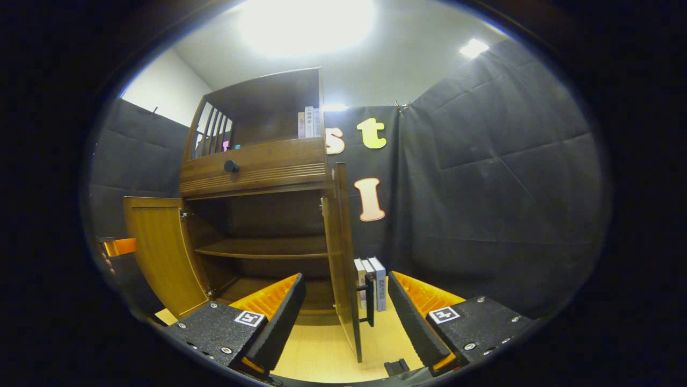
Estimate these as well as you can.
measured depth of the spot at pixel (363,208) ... 44 in
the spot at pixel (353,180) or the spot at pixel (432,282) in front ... The spot at pixel (432,282)
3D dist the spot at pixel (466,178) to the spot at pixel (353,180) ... 28 in
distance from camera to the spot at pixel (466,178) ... 25 in
